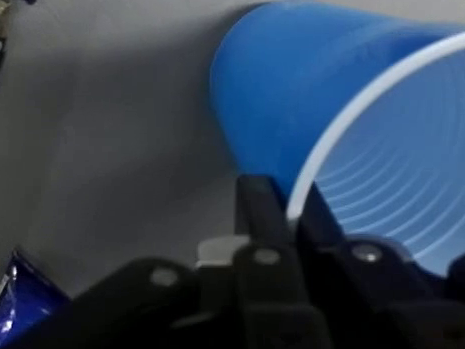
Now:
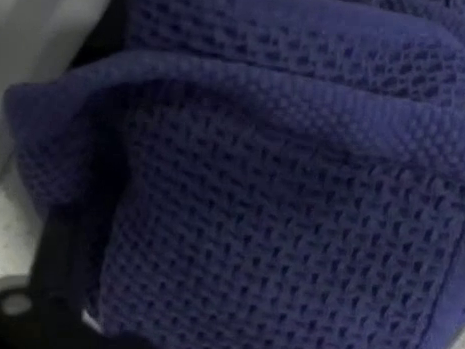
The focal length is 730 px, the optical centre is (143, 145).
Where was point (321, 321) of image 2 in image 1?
out of view
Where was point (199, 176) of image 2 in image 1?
out of view
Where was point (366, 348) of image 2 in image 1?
out of view
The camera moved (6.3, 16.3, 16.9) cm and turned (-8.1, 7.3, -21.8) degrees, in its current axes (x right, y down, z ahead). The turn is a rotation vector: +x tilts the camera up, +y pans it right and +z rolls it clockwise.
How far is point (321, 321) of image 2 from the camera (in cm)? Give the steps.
Match in image 1: out of view, so can't triangulate
Depth ≈ 18.9 cm
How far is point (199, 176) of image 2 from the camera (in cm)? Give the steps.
Match in image 1: out of view, so can't triangulate
Depth ≈ 18.4 cm
